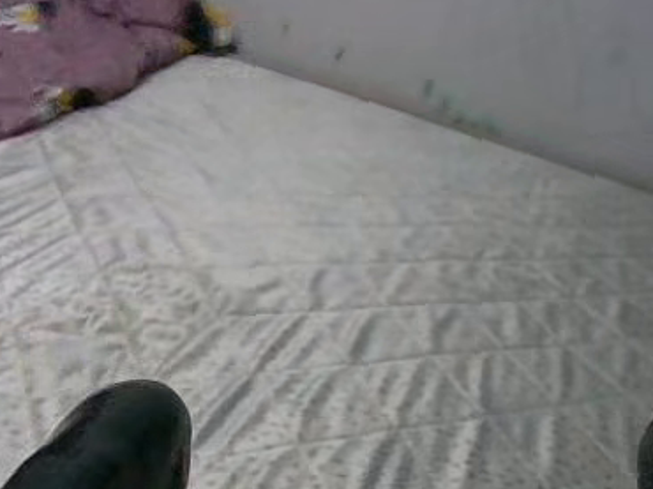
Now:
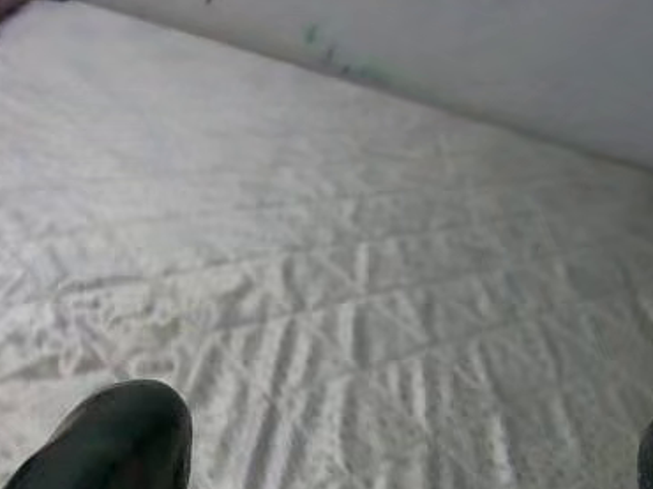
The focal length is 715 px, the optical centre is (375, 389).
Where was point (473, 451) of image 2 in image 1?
[433, 446]
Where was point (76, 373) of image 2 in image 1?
[96, 332]
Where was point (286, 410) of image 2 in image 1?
[263, 384]
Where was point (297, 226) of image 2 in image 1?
[346, 243]
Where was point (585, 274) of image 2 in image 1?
[640, 315]
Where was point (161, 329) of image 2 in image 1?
[181, 307]
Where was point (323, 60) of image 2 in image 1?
[438, 112]
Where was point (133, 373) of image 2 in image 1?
[141, 337]
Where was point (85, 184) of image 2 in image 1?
[169, 194]
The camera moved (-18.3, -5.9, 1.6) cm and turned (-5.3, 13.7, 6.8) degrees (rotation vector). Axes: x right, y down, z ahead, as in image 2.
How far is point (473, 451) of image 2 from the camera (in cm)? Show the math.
In image 1: (433, 446)
Lens distortion: small
With the camera's turn undone = (433, 446) rotated by (5.3, -13.7, -6.8) degrees = (264, 383)
Parallax in x = 264 - 473 = -209 px
Pixels from centre = 264 - 375 = -111 px
Depth = (focal length * move right - pixels from centre * move ahead) / parallax = (715 * (-18.3) - (-111) * 1.6) / (-209) = (-13084.5 - (-177.6)) / (-209) = -12906.9 / (-209) = 61.8 cm
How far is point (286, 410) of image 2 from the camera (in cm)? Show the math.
In image 1: (263, 384)
Lens distortion: small
With the camera's turn undone = (263, 384) rotated by (5.3, -13.7, -6.8) degrees = (73, 340)
Parallax in x = 73 - 286 = -213 px
Pixels from centre = 73 - 375 = -302 px
Depth = (focal length * move right - pixels from centre * move ahead) / parallax = (715 * (-18.3) - (-302) * 1.6) / (-213) = (-13084.5 - (-483.2)) / (-213) = -12601.3 / (-213) = 59.2 cm
